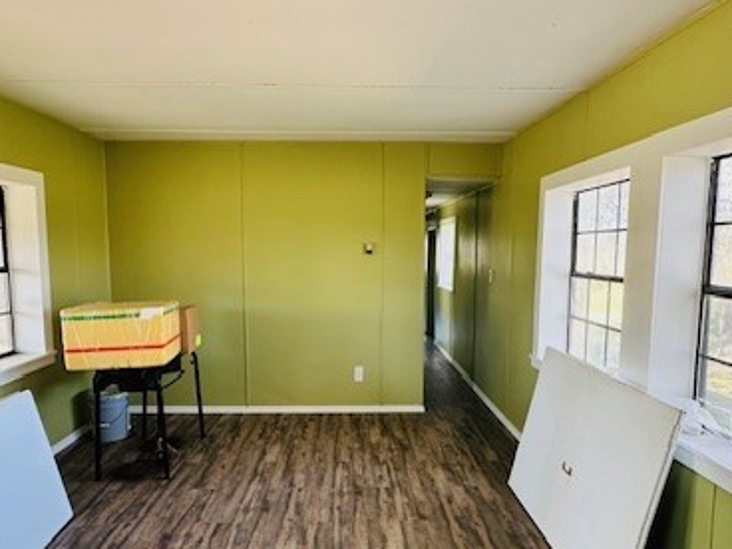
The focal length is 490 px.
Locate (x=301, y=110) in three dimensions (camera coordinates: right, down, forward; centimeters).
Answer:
(-44, -109, 336)

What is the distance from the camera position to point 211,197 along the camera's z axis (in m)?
4.33

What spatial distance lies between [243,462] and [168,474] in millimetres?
512

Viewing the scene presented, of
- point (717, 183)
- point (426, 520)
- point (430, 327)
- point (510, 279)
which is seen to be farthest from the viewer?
point (430, 327)

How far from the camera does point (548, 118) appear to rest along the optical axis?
3.47 metres

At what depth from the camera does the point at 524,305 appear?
12.5 ft

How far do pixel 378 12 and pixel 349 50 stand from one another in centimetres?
40

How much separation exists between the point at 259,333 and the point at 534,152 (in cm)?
273

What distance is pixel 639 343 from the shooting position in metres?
2.28

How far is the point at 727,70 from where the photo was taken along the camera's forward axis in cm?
183

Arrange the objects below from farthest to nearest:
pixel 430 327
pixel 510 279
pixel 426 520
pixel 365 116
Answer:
1. pixel 430 327
2. pixel 510 279
3. pixel 365 116
4. pixel 426 520

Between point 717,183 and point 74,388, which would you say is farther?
point 74,388

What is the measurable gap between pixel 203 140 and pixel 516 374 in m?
3.27

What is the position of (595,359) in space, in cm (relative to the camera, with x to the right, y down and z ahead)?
(140, 53, 301)

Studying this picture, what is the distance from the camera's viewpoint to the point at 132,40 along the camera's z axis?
2.24 metres

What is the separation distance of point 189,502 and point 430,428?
2.02 metres

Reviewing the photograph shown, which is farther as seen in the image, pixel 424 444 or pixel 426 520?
pixel 424 444

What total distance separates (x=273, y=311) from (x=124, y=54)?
2.47 meters

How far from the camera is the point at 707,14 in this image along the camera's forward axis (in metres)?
1.94

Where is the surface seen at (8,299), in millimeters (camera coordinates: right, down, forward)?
(-2523, 190, 3416)

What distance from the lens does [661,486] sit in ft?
6.08

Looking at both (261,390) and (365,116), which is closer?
(365,116)

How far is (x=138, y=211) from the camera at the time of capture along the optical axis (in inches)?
170
